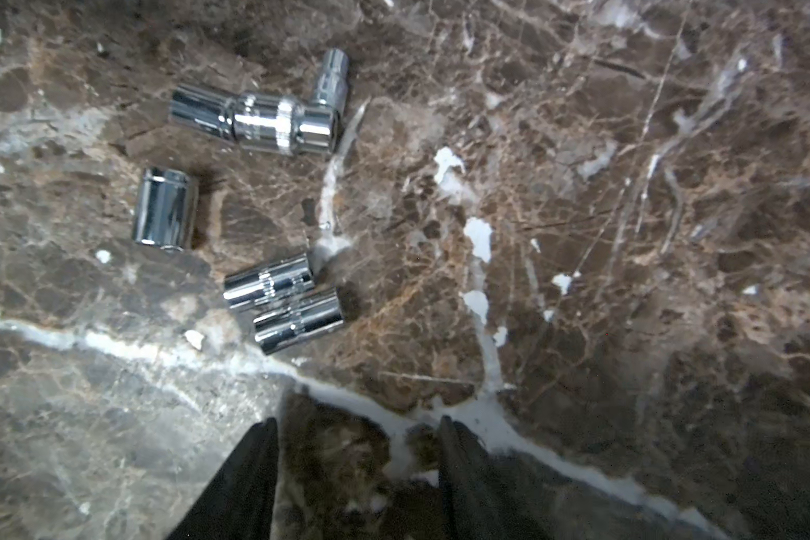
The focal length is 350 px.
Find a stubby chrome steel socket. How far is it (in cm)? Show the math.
Pixel: (311, 316)
Opposite edges: (255, 336), (340, 306)
Size in pixels = sqrt((340 - 255)^2 + (336 - 306)^2) = 90 px
Real size: about 2.5 cm
Distance = focal length * real size / size in pixels = 350 * 2.5 / 90 = 9.7 cm
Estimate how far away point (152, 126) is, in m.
0.119
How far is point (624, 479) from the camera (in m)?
0.101
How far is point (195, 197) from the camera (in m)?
0.109
